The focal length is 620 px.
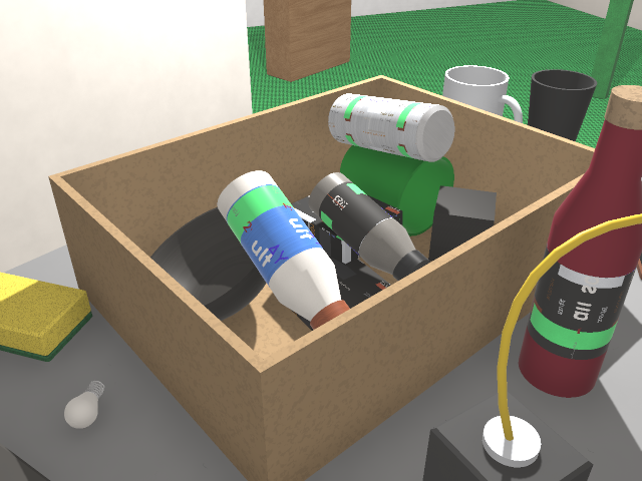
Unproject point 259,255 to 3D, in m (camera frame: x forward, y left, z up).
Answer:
(0.448, 0.045, -0.011)

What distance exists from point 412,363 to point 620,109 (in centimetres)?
21.5

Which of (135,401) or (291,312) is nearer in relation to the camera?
(135,401)

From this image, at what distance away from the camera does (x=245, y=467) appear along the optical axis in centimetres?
40.6

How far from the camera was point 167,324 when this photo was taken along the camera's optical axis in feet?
1.381

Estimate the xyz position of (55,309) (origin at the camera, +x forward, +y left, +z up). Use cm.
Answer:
(51.3, 22.1, -5.7)

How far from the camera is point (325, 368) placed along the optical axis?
371 mm

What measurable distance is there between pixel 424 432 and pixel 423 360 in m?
0.051

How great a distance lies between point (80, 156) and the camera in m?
1.019

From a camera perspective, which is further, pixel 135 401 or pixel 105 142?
pixel 105 142

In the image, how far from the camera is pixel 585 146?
57.0 cm

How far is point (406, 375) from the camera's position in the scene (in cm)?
44.7

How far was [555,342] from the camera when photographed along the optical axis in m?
0.451

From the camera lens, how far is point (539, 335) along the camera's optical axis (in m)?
0.461

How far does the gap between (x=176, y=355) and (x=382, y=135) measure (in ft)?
0.964

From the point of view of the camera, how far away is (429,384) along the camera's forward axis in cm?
48.0

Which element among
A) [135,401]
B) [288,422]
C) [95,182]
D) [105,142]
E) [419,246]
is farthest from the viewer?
[105,142]

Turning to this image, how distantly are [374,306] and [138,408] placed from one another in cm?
20.9

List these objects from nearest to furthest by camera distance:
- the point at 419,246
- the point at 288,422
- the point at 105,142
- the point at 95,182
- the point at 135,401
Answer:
1. the point at 288,422
2. the point at 135,401
3. the point at 95,182
4. the point at 419,246
5. the point at 105,142

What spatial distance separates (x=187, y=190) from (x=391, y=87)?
0.275 meters

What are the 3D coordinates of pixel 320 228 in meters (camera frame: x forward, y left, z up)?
(0.568, 0.000, 0.011)

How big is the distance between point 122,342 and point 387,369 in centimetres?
23.6

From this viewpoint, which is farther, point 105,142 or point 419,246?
point 105,142
